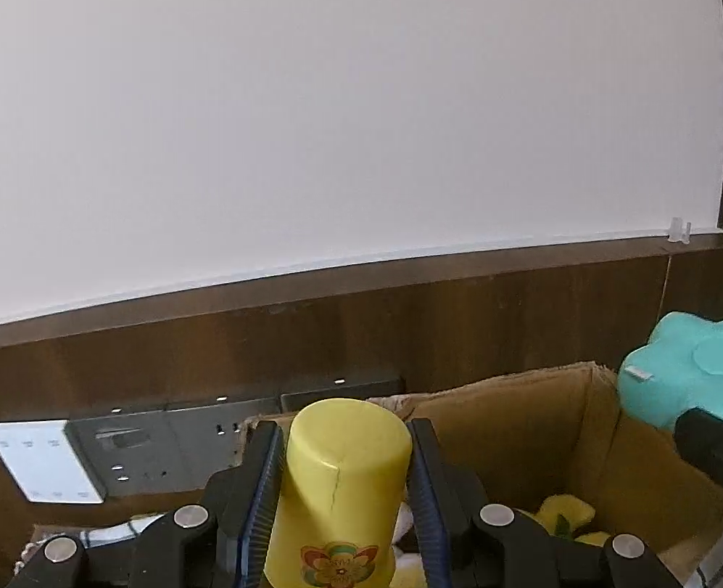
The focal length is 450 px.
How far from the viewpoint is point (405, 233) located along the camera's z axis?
0.313 meters

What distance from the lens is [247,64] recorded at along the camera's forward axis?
250mm

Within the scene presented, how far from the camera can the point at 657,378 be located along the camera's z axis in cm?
13.4

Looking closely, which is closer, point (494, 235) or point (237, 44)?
point (237, 44)

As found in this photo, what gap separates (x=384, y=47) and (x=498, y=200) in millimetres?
137

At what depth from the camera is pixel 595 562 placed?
0.062 m

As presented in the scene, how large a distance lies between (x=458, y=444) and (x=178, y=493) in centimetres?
22.8

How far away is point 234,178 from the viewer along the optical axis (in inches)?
10.94

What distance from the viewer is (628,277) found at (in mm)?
311

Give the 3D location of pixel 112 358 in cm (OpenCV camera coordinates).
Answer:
(-16.9, 4.2, 26.8)

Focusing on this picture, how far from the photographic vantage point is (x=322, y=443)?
3.84 inches

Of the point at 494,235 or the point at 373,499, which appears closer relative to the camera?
the point at 373,499

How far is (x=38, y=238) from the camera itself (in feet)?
0.864

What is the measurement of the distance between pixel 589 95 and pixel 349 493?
0.337 metres

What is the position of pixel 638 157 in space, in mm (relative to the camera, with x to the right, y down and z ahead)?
(240, -121, 319)

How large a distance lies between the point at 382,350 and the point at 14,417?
0.303 metres

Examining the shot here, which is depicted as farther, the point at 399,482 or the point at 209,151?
the point at 209,151
